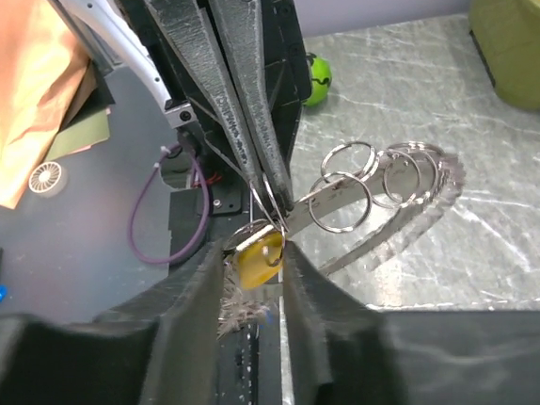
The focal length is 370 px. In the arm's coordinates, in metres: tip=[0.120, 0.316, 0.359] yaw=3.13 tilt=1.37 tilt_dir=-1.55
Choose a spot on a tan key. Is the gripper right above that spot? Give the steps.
Tan key: at (260, 250)
Spot straight below the gripper: (251, 248)
Gap right in the picture ≈ 0.006 m
Gap up in the picture ≈ -0.005 m
Picture right, in the arm's axes = (cos(yaw), sin(yaw)) = (cos(3.13), sin(3.13)) = (-1.000, 0.012)
Picture up, in the arm's axes = (-sin(yaw), cos(yaw)) = (-0.012, -1.000)
Move = gap right × picture right + gap up × picture up = 0.006 × (-1.000, 0.012) + (-0.005) × (-0.012, -1.000) = (-0.006, 0.005) m
Goal = tip + move = (0.120, 0.316) + (-0.006, 0.005) = (0.114, 0.321) m
Length of the move = √((-0.006)² + 0.005²) = 0.008 m
Lined up (within 0.02 m)? 0.008 < 0.02, so yes
